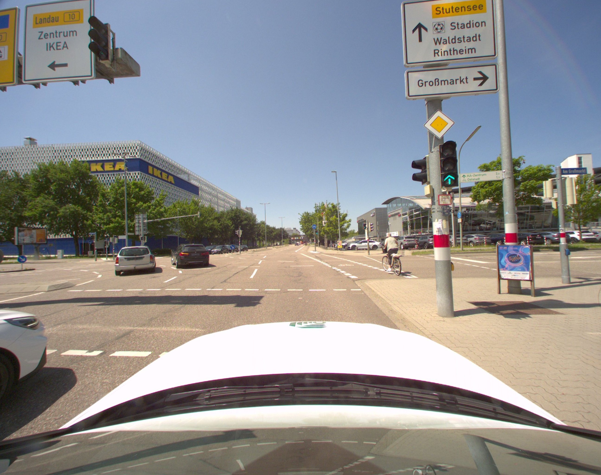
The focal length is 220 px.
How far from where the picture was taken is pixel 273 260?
58.0ft

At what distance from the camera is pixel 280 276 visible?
372 inches

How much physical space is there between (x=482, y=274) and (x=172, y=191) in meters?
81.8

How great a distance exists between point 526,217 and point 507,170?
2072 inches

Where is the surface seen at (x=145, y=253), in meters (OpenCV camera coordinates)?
(-8.07, 0.84, 11.37)

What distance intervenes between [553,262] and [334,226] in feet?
75.3

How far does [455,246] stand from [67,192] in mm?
71615

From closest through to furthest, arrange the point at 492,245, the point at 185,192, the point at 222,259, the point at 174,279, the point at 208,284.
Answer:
the point at 208,284
the point at 174,279
the point at 222,259
the point at 492,245
the point at 185,192

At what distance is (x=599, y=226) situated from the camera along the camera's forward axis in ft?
124

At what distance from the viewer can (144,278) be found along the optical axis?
9.86 metres

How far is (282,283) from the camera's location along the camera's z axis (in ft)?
25.9

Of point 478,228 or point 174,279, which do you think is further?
point 478,228

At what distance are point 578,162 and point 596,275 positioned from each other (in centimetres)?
10378

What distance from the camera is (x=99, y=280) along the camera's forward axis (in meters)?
9.60

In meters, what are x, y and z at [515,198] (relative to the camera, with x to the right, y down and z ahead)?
(18.25, -3.19, 19.46)

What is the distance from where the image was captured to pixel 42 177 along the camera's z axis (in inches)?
1691

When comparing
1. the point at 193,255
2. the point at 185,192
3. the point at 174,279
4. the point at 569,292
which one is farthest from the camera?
the point at 185,192

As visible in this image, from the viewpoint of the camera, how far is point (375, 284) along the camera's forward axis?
7.30 meters

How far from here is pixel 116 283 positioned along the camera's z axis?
354 inches

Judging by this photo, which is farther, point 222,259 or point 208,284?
point 222,259

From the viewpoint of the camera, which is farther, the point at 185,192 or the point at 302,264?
the point at 185,192

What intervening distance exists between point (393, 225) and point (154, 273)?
184 ft

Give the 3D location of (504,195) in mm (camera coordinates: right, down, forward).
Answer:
(15478, -3100, 17400)
